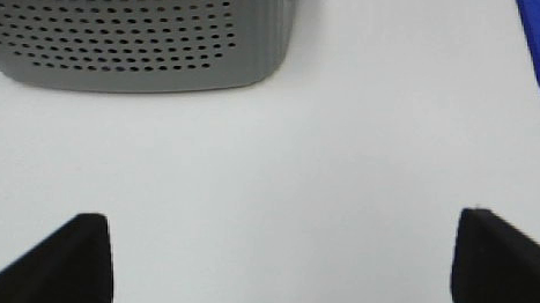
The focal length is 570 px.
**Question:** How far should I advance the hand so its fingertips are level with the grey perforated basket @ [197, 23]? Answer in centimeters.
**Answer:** 26.0 centimeters

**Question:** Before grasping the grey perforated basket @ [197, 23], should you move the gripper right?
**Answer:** no

